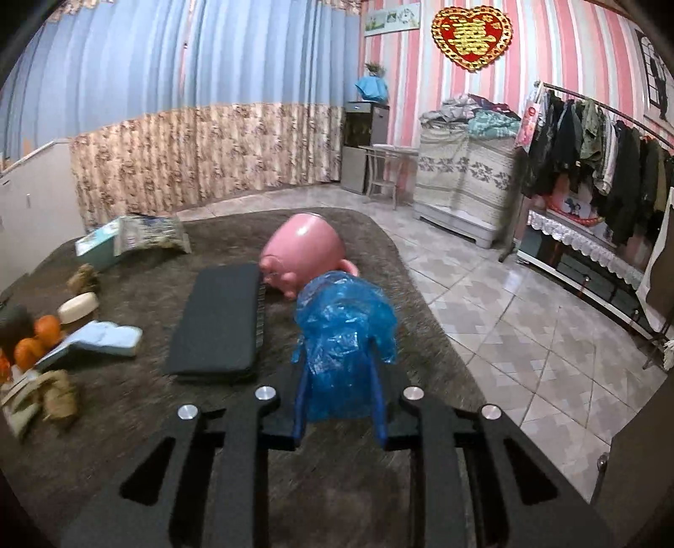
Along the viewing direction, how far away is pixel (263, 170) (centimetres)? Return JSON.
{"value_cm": 241.1}
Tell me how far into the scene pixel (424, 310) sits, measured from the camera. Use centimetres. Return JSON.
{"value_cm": 25.4}
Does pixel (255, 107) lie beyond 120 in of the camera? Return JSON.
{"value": false}
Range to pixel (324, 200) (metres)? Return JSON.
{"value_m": 2.387}
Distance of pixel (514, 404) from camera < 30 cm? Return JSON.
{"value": false}
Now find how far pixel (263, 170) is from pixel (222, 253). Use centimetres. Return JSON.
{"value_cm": 240.4}
